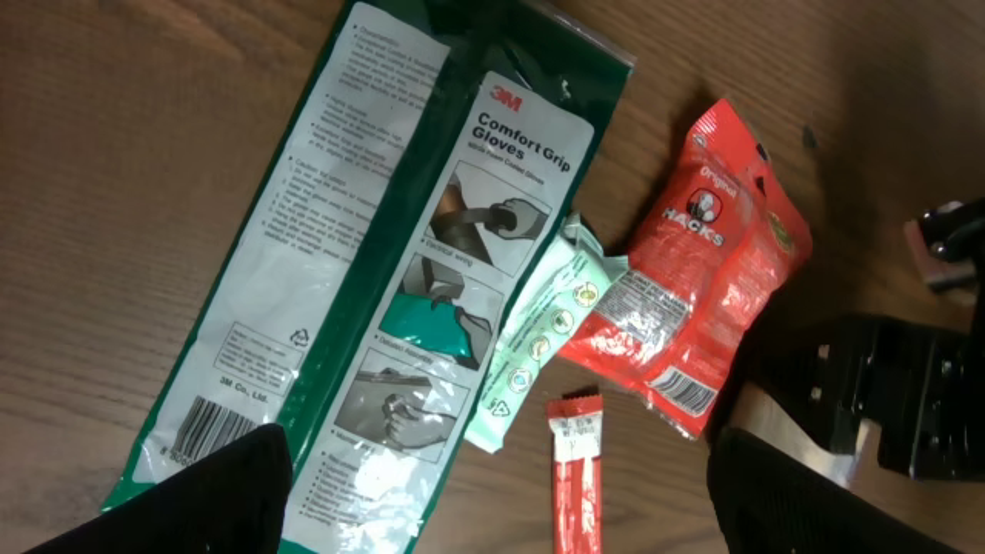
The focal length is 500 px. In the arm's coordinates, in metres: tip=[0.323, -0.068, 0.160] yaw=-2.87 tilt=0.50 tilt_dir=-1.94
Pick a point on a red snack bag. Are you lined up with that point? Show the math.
Red snack bag: pixel (719, 246)
Going straight down, the gripper lands at: (398, 332)
Offset right in the picture ≈ 0.165 m
Offset up in the picture ≈ 0.040 m
Picture right, in the arm's axes = (cos(yaw), sin(yaw)) = (cos(-2.87), sin(-2.87)) = (-0.963, -0.268)
Picture up, in the arm's axes = (-sin(yaw), cos(yaw)) = (0.268, -0.963)
Move = offset right × picture right + offset up × picture up = 0.165 × (-0.963, -0.268) + 0.040 × (0.268, -0.963) = (-0.148, -0.083) m
Goal = tip + move = (0.323, -0.068) + (-0.148, -0.083) = (0.175, -0.151) m
Distance to move = √((-0.148)² + (-0.083)²) = 0.170 m
Lined up (within 0.02 m)? 0.170 ≥ 0.02, so no
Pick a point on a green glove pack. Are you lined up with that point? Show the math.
Green glove pack: pixel (464, 90)
Going straight down, the gripper lands at: (398, 332)
Offset right in the picture ≈ 0.030 m
Offset up in the picture ≈ 0.113 m
Picture right, in the arm's axes = (cos(yaw), sin(yaw)) = (cos(-2.87), sin(-2.87)) = (-0.963, -0.268)
Picture up, in the arm's axes = (-sin(yaw), cos(yaw)) = (0.268, -0.963)
Move = offset right × picture right + offset up × picture up = 0.030 × (-0.963, -0.268) + 0.113 × (0.268, -0.963) = (0.001, -0.117) m
Goal = tip + move = (0.323, -0.068) + (0.001, -0.117) = (0.324, -0.185) m
Distance to move = √(0.001² + (-0.117)²) = 0.117 m
Lined up (within 0.02 m)? 0.117 ≥ 0.02, so no
